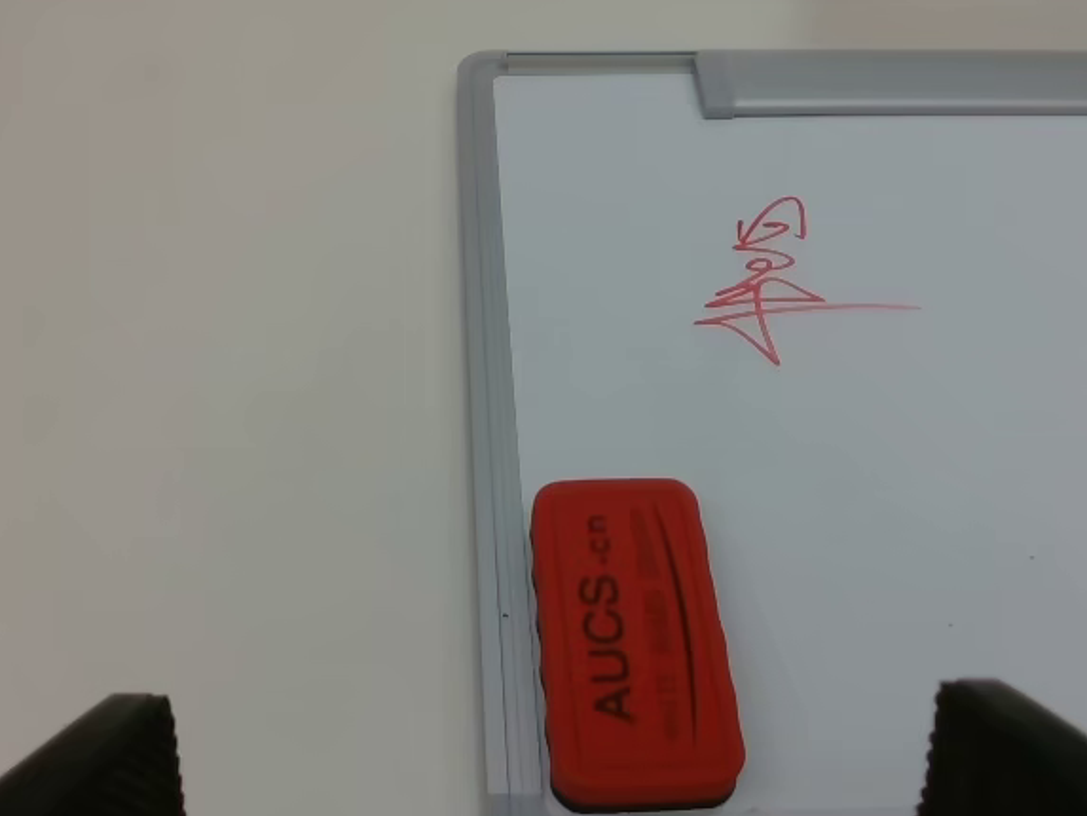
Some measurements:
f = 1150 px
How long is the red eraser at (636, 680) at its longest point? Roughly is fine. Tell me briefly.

About 11 cm.

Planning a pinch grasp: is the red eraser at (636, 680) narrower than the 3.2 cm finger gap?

no

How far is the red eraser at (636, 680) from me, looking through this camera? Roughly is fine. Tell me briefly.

36 cm, roughly.

